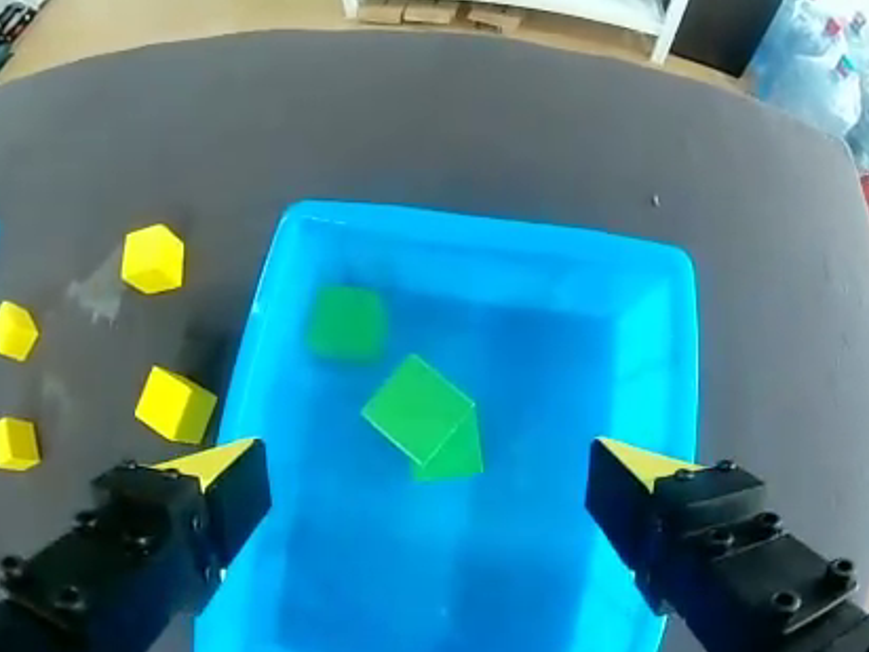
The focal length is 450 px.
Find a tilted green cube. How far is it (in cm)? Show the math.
Location: (425, 410)
Edge pixels: (401, 451), (467, 394)
Span in the image = √((467 − 401)² + (451 − 394)²) = 87 px
Physical span ≈ 3.0 cm
Distance from the camera = focal length × physical span ÷ span in the image = 450 × 3.0 ÷ 87 = 15.5 cm
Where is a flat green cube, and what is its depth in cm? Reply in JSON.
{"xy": [349, 321], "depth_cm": 20.7}
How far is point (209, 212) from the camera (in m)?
0.26
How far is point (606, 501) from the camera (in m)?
0.10
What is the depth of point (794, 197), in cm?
24.6
